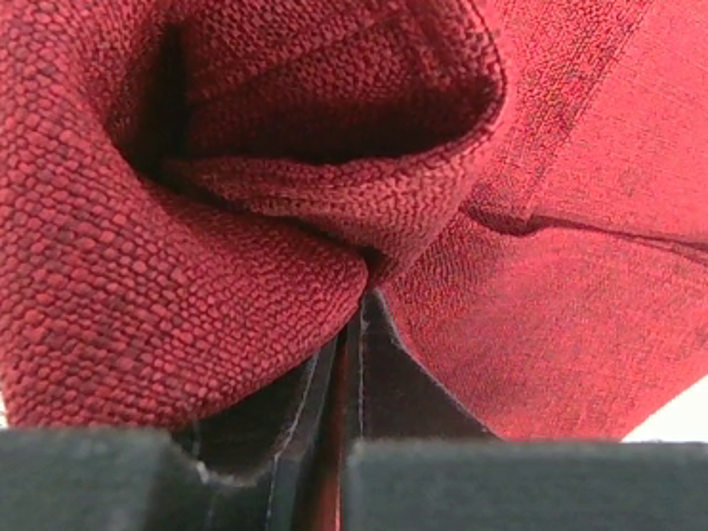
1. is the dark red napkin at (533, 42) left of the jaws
No
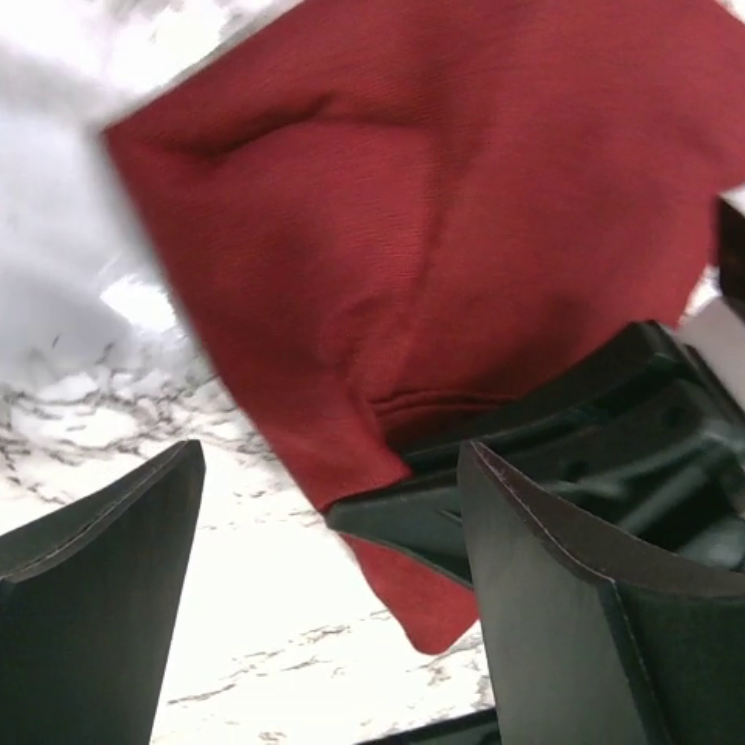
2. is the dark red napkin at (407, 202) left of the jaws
No
